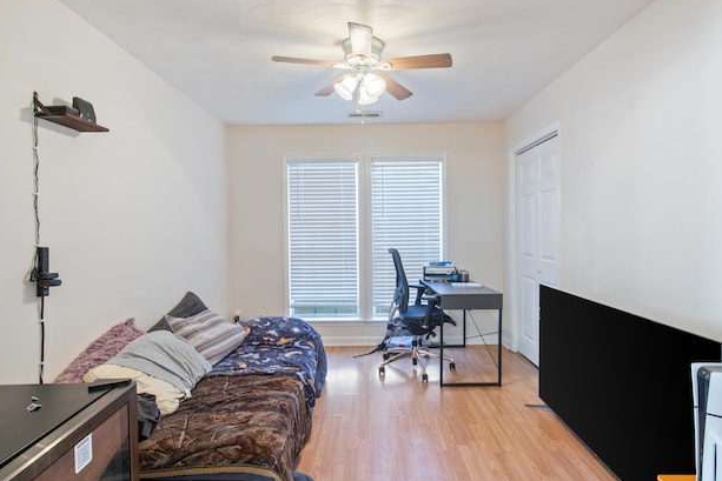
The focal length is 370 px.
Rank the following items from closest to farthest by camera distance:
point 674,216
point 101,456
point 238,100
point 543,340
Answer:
point 101,456 → point 674,216 → point 543,340 → point 238,100

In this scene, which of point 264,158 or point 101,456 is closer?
point 101,456

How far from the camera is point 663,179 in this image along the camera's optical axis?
1931 mm

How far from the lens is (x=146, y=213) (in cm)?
267

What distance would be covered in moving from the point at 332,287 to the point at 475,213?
1879 millimetres

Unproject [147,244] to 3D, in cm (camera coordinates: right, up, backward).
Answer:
(-154, -3, -267)

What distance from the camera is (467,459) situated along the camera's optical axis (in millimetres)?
2199

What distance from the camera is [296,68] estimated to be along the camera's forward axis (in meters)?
2.71

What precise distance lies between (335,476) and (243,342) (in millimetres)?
1381

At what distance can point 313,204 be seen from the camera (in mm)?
4334

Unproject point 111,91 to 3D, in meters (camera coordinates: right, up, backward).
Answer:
(-1.56, 0.94, -2.31)

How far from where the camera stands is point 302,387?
234 cm

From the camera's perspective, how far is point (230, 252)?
169 inches

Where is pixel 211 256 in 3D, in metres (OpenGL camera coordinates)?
(-1.54, -0.17, -3.79)

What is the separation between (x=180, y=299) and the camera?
314cm

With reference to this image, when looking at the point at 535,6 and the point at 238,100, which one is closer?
the point at 535,6

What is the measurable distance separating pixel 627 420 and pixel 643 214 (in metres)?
1.10

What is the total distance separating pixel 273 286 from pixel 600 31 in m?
3.73

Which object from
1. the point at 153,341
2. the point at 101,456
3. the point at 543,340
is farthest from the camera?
the point at 543,340

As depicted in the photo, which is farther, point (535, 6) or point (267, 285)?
point (267, 285)

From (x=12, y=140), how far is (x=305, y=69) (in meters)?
1.78

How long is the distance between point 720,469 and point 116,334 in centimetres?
270

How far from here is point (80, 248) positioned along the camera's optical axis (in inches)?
79.9
